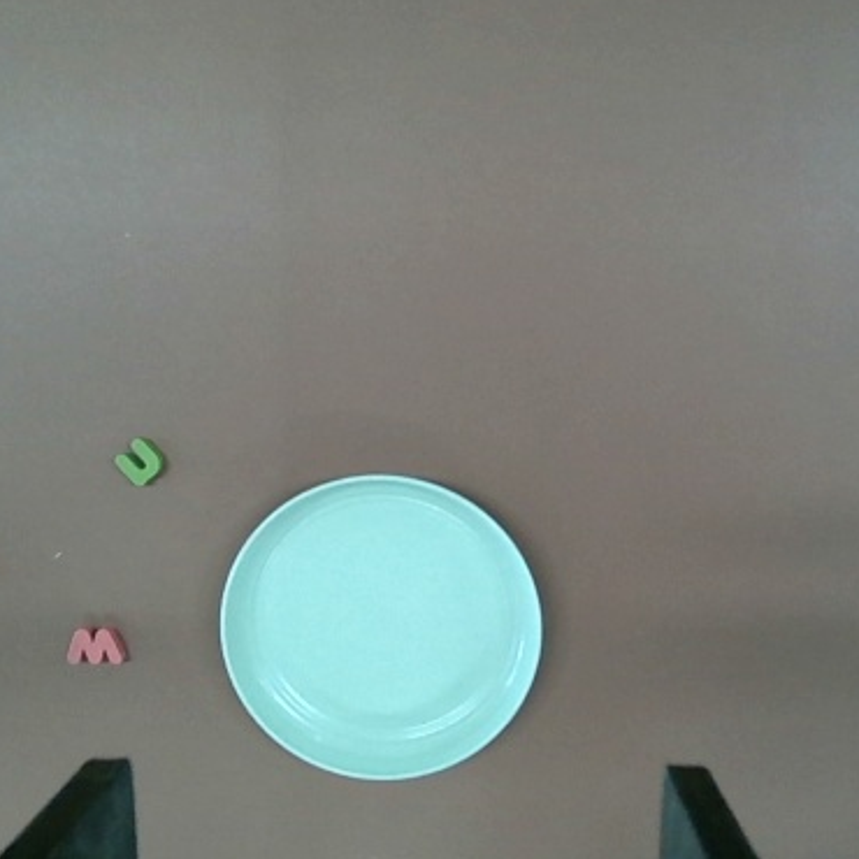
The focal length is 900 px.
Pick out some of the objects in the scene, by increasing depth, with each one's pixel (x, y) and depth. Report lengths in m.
turquoise plate: [377, 627], 0.574 m
pink letter m: [98, 646], 0.582 m

